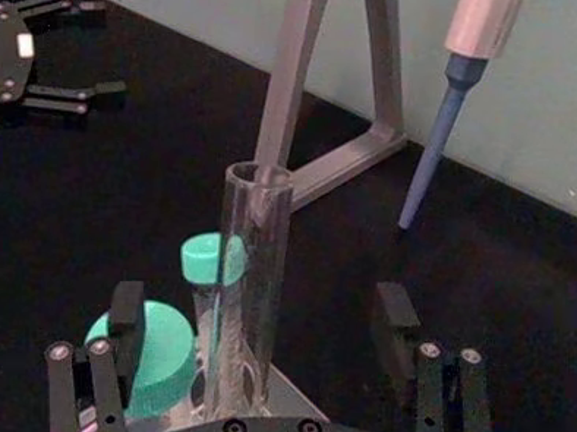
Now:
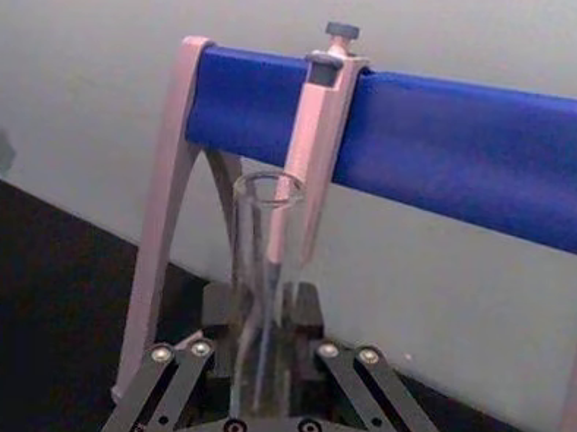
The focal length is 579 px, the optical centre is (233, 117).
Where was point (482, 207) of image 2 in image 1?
out of view
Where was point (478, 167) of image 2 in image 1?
out of view
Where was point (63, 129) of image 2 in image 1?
out of view
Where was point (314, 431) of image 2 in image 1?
on the gripper
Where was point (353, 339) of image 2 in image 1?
[507, 172]
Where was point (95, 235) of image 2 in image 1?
[216, 57]
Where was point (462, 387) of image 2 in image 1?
out of view
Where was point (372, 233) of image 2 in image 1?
[552, 51]
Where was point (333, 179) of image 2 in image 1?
out of view
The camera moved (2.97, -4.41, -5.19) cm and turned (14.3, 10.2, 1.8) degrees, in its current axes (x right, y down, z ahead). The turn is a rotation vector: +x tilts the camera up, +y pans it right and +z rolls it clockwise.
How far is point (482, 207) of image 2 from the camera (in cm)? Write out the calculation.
In image 1: out of view, so can't triangulate
Depth by eye ~ 28.0 cm
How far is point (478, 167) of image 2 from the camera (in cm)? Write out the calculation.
In image 1: out of view, so can't triangulate
Depth by eye ~ 28.2 cm
